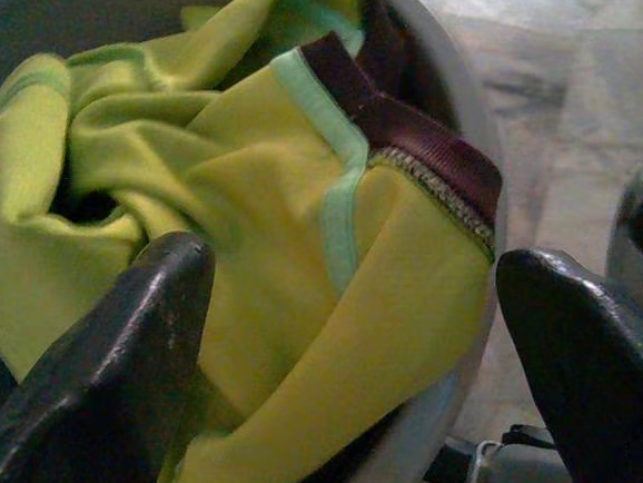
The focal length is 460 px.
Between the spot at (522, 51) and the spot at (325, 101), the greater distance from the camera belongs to the spot at (522, 51).
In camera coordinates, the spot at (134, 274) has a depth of 7.4cm.
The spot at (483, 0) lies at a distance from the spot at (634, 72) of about 33.4cm.
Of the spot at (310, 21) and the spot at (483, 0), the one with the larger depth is the spot at (483, 0).
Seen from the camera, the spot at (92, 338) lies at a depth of 6.3cm.
